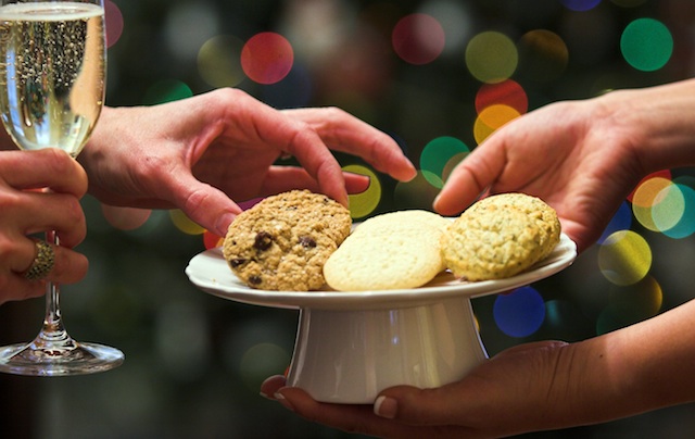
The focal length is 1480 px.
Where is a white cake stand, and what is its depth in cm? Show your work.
Location: (378, 328)
Edge pixels: (202, 289), (573, 260)
Size in pixels = √((573 − 202)² + (289 − 260)²) = 372 px
Actual size ≈ 19.5 cm
Depth = focal length × actual size / size in pixels = 1480 × 19.5 / 372 = 77.6 cm
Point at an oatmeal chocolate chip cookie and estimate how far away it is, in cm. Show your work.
Location: (286, 240)
Edge pixels: (229, 265), (349, 213)
Size in pixels = √((349 − 229)² + (265 − 213)²) = 131 px
Actual size ≈ 7.1 cm
Depth = focal length × actual size / size in pixels = 1480 × 7.1 / 131 = 80.2 cm
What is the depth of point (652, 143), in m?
1.04
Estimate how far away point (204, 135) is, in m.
0.98
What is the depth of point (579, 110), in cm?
106.1
